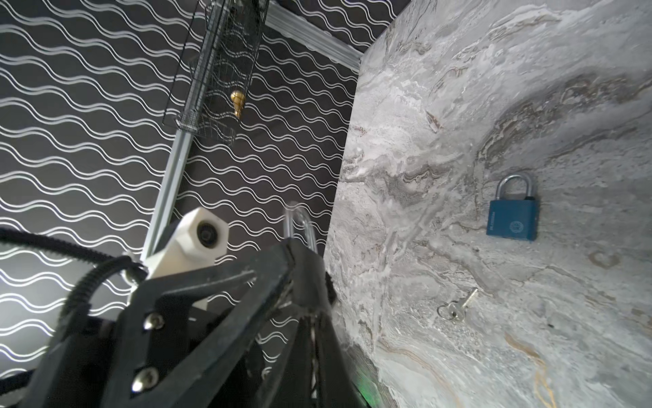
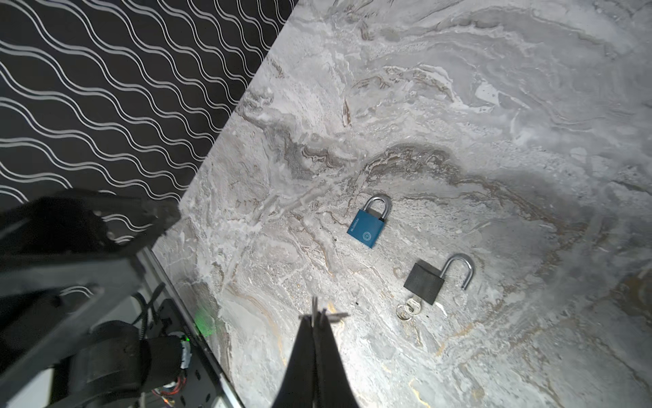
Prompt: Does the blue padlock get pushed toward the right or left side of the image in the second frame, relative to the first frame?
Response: Left.

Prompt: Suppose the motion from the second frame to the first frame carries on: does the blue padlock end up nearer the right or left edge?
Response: Right.

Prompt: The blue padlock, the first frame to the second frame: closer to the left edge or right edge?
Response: Left edge.

